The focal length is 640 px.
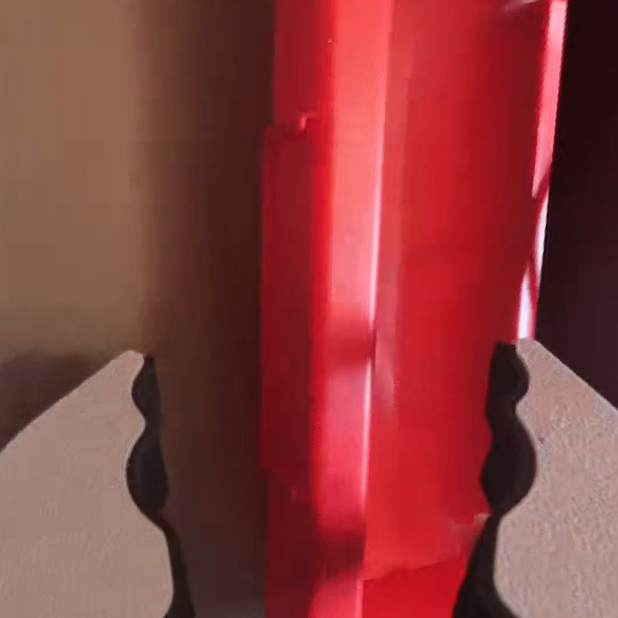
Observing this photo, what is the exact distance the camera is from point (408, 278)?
196 millimetres

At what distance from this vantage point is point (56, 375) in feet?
0.52

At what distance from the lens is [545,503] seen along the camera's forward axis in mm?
83

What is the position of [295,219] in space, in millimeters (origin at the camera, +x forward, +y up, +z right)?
(134, 17, -2)

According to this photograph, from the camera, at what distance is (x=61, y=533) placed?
8.0 centimetres

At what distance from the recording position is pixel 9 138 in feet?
0.50

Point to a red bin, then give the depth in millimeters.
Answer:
(360, 209), 129 millimeters

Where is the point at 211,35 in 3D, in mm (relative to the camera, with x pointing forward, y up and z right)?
(169, 65, -24)

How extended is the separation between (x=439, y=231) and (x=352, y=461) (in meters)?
0.09

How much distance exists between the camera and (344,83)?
4.93 inches

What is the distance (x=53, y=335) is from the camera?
0.517 ft

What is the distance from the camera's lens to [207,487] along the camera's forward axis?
0.581 feet
